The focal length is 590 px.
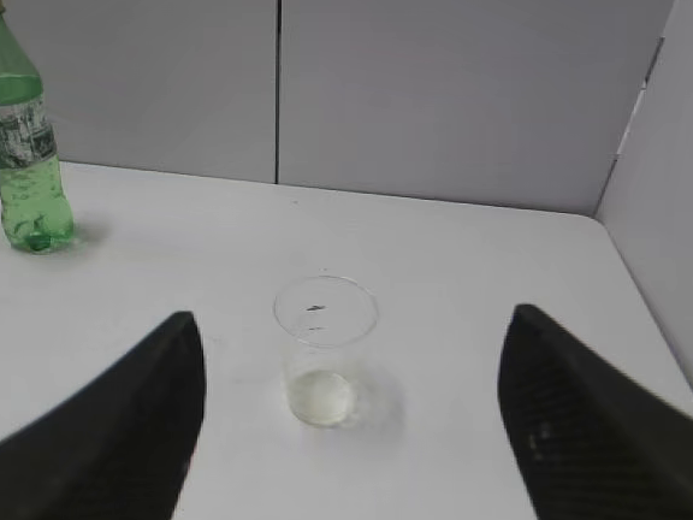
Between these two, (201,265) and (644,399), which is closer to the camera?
(644,399)

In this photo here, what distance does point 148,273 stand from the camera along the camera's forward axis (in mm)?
566

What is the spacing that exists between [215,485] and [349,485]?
0.287ft

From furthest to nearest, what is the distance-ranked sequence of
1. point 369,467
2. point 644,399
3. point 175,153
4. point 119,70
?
point 175,153, point 119,70, point 369,467, point 644,399

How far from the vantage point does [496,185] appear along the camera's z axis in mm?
715

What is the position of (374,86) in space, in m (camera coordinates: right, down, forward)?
(0.031, -0.192, 0.645)

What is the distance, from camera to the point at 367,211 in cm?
67.9

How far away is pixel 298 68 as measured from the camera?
0.64 m

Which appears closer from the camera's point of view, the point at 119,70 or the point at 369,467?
the point at 369,467

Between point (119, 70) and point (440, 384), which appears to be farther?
point (119, 70)

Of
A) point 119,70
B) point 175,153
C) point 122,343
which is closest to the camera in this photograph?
point 122,343

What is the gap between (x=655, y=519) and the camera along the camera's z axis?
0.226 feet

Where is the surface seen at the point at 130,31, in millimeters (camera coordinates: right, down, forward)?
(-228, -242, 625)

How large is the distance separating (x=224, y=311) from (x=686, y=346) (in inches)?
16.28

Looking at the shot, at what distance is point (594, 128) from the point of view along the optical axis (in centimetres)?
66.1

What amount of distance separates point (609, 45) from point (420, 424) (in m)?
0.44

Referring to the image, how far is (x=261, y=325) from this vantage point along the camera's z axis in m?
0.52

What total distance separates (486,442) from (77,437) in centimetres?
40.0

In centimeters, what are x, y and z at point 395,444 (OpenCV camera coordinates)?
(3.5, 13.2, 43.0)

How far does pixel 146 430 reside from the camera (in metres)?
0.09

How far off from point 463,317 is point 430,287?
0.05 meters

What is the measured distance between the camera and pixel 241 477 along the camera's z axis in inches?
15.86

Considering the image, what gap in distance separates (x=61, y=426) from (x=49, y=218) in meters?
0.56
